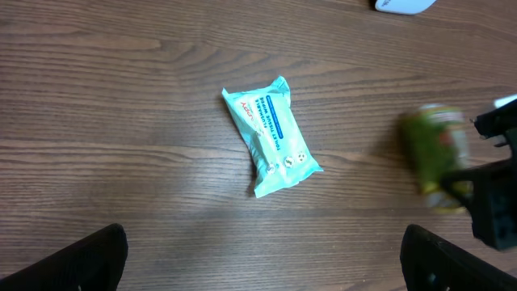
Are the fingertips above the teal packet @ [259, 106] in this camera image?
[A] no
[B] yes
[A]
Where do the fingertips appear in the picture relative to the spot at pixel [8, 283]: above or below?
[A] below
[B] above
[B]
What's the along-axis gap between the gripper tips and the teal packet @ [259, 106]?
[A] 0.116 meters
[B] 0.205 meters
[B]
